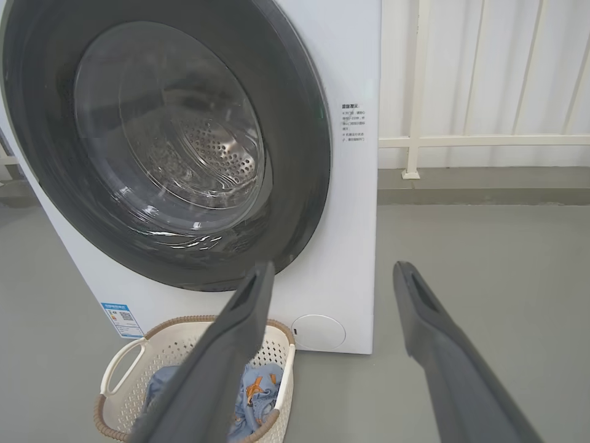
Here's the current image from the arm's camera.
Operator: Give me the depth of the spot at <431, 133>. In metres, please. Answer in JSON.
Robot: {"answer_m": 1.168}
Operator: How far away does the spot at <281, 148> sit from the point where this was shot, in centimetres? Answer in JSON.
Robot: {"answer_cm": 38.2}
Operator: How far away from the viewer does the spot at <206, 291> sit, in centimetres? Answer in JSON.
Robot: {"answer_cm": 57.8}
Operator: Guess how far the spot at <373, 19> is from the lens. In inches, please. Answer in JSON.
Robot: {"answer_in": 12.3}
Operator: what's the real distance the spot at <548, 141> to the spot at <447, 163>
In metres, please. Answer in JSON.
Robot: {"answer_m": 0.369}
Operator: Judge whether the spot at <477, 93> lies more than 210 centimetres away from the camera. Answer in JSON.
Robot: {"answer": false}
